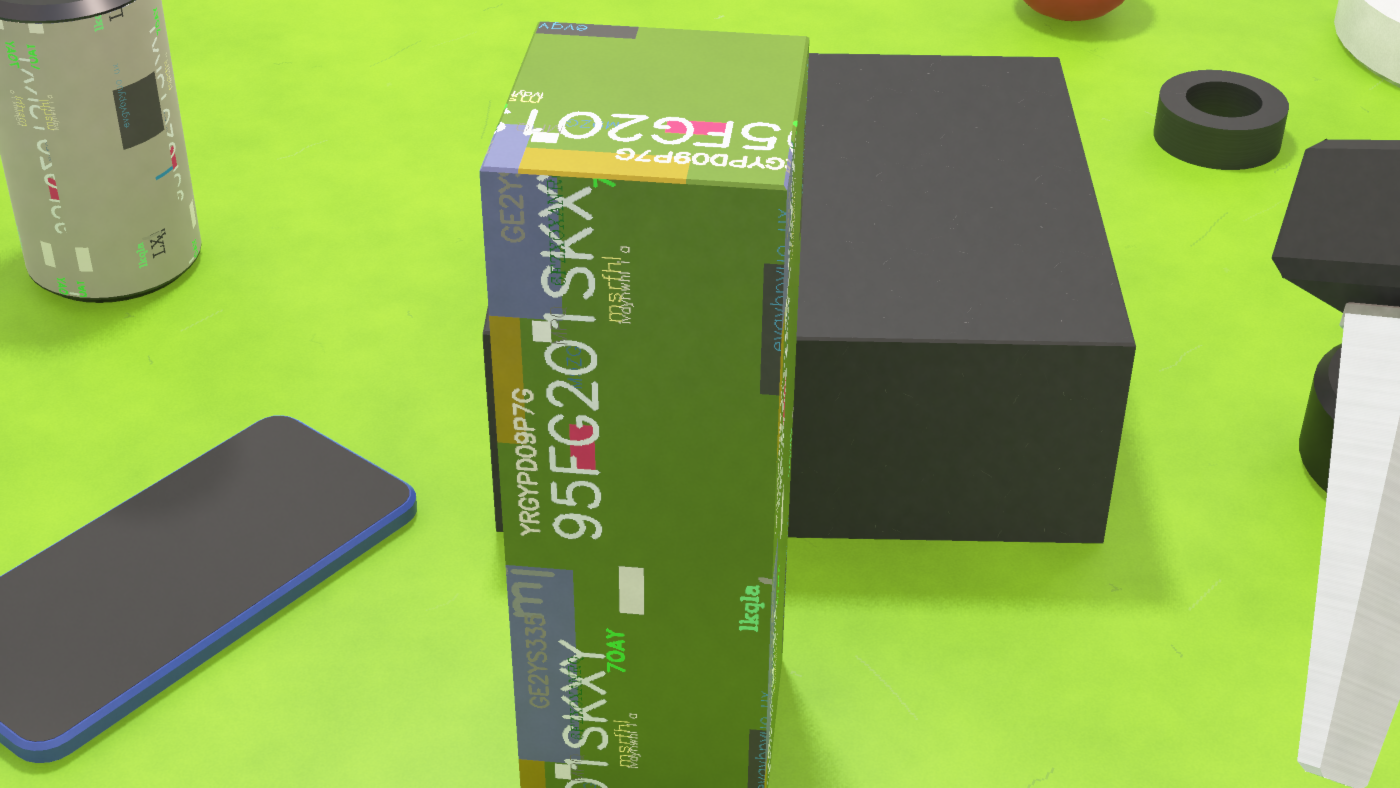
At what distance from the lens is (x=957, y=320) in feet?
2.00

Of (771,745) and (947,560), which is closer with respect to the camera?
(771,745)

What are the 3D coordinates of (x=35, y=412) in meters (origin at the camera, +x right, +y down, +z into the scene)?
(-0.232, 0.006, 0.702)

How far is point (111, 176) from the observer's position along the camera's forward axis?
723 mm

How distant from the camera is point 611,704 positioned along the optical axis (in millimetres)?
523

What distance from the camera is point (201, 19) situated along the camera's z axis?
95.0 centimetres

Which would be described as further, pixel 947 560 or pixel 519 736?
pixel 947 560

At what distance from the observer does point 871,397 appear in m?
0.62

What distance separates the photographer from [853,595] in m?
0.63

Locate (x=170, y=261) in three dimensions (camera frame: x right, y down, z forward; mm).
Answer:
(-199, -50, 758)

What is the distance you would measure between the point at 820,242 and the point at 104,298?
282 millimetres

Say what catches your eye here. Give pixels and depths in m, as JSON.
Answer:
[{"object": "phone", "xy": [180, 577], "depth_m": 0.621}]

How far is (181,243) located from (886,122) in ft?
0.88

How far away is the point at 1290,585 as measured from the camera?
634mm

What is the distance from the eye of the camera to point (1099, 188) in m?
0.83

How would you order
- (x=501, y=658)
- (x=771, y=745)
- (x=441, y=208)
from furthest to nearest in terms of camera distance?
1. (x=441, y=208)
2. (x=501, y=658)
3. (x=771, y=745)

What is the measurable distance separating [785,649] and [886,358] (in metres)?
0.09

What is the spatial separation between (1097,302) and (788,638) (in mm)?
140
